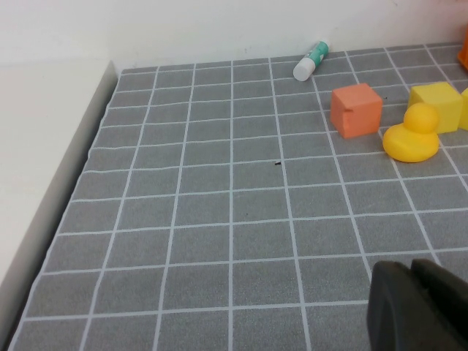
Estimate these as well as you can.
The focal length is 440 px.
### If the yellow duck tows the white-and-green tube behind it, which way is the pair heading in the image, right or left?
right

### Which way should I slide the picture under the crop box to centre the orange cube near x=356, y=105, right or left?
left

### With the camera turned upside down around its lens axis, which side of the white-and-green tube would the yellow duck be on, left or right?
left

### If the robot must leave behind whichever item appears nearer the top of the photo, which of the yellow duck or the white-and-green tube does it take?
the yellow duck

